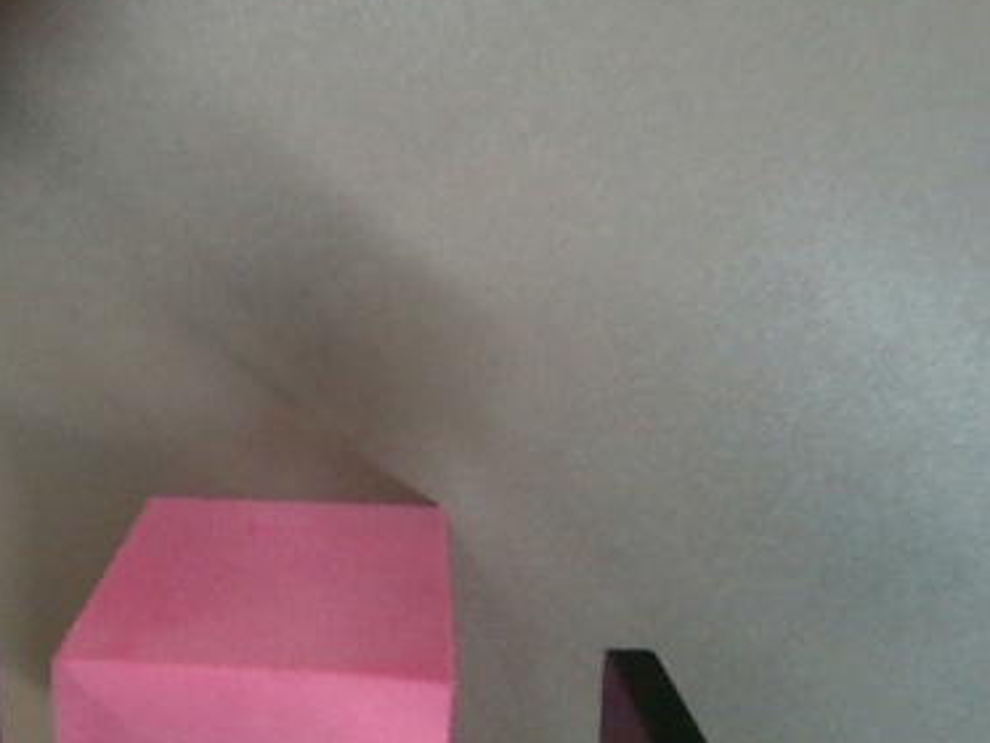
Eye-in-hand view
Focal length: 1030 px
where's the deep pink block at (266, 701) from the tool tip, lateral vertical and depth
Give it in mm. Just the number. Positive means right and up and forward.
-4, 7, -14

